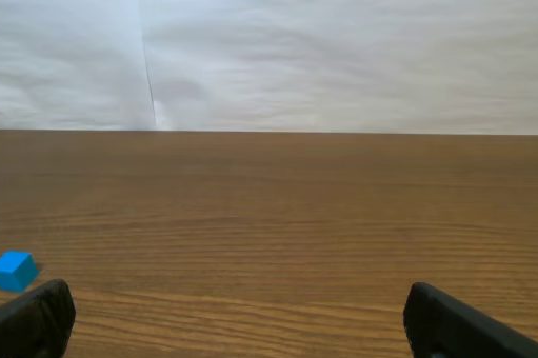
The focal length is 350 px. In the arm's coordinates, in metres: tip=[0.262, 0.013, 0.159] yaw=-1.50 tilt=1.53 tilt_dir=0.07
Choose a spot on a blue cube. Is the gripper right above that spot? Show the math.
Blue cube: at (12, 270)
Going straight down, the gripper lands: below the picture
Error right in the picture ≈ -0.219 m
Error up in the picture ≈ 0.165 m
Picture right, in the arm's axes = (cos(yaw), sin(yaw)) = (cos(-1.50), sin(-1.50)) = (0.071, -0.997)
Picture up, in the arm's axes = (-sin(yaw), cos(yaw)) = (0.997, 0.071)
Move = error right × picture right + error up × picture up = -0.219 × (0.071, -0.997) + 0.165 × (0.997, 0.071) = (0.149, 0.230) m
New position = tip + move = (0.262, 0.013) + (0.149, 0.230) = (0.411, 0.243) m
Length of the move = √(0.149² + 0.230²) = 0.274 m
Lined up (within 0.02 m)? 0.274 ≥ 0.02, so no
